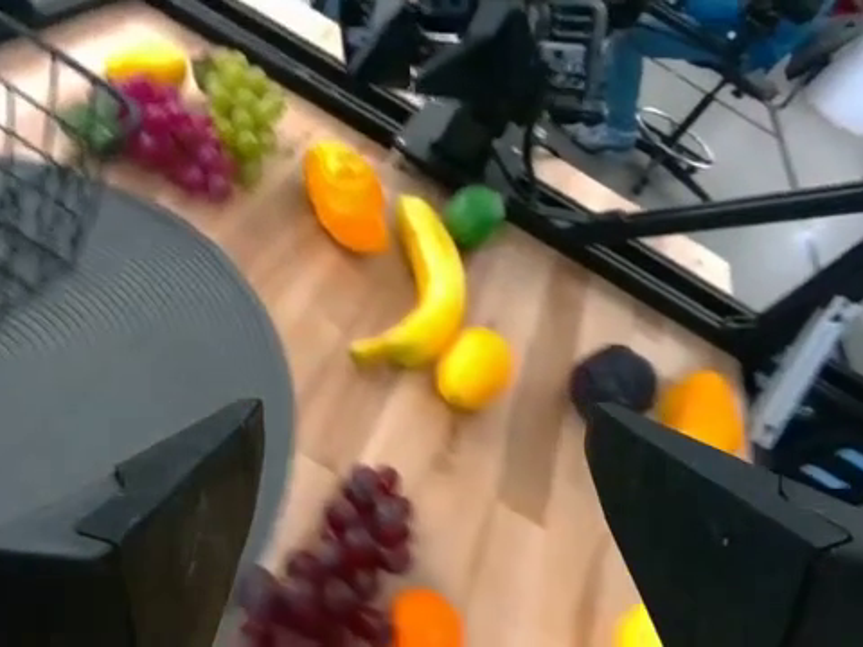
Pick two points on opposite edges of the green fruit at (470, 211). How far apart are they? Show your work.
Actual span ≈ 4.9 cm
Edge pixels: (454, 195), (494, 235)
Span in pixels = √((494 − 454)² + (235 − 195)²) = 57 px
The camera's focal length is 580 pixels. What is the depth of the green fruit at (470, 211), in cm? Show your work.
Distance = focal length × actual span ÷ span in pixels = 580 × 4.9 ÷ 57 = 49.9 cm
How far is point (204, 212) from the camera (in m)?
0.44
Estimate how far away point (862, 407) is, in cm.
60.4
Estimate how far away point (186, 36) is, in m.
0.57
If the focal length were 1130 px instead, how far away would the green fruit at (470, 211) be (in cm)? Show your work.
Distance = focal length × actual span ÷ span in pixels = 1130 × 4.9 ÷ 57 = 97.1 cm
